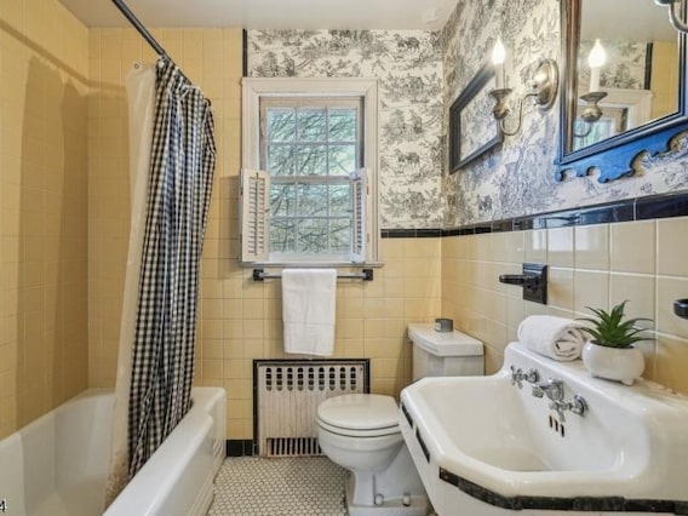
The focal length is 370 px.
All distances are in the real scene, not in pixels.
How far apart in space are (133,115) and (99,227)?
85 centimetres

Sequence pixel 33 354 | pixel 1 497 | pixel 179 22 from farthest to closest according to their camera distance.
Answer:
pixel 179 22, pixel 33 354, pixel 1 497

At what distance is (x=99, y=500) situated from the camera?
5.28ft

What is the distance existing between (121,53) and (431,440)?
2.45 m

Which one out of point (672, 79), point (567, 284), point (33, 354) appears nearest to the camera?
point (672, 79)

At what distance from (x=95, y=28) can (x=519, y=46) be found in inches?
86.6

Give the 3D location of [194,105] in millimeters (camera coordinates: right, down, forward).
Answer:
(-698, -707, 1698)

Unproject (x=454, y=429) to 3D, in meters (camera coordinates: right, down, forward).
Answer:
(0.33, 0.51, 1.11)

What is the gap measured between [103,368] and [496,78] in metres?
2.41

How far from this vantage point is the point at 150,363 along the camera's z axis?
1425 millimetres

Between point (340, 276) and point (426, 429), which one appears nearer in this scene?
point (426, 429)

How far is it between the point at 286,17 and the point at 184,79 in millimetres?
707

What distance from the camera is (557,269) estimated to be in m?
1.14

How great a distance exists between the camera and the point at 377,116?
6.96 ft

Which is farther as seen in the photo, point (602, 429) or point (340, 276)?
point (340, 276)

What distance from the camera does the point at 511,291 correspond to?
1417 mm

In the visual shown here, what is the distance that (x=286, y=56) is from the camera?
2096mm

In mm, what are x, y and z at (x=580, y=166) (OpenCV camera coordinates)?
(646, -250, 1043)

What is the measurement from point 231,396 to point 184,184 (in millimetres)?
1215

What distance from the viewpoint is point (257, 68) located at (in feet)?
6.86

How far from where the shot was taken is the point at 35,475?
1493 mm

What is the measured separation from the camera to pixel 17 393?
1.51 metres

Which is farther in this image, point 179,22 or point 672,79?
point 179,22
